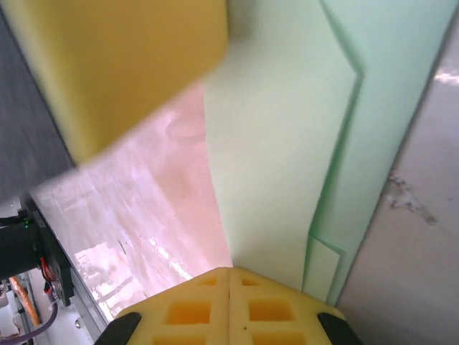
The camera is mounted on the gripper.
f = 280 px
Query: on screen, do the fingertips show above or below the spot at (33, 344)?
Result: Above.
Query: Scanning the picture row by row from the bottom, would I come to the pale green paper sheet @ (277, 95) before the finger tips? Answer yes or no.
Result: No.
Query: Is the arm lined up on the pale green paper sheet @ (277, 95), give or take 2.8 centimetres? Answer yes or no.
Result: No.
